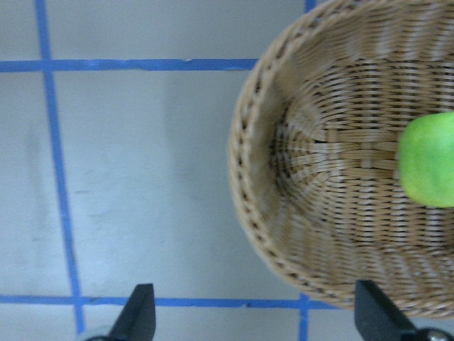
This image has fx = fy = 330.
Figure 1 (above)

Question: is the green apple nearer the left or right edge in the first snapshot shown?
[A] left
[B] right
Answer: [B] right

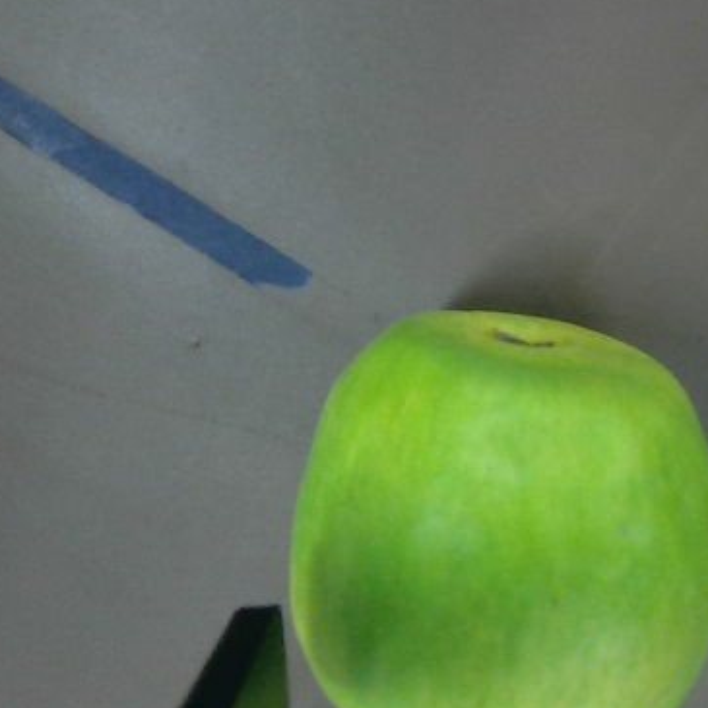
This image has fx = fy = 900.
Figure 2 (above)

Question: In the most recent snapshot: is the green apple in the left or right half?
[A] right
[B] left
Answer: [A] right

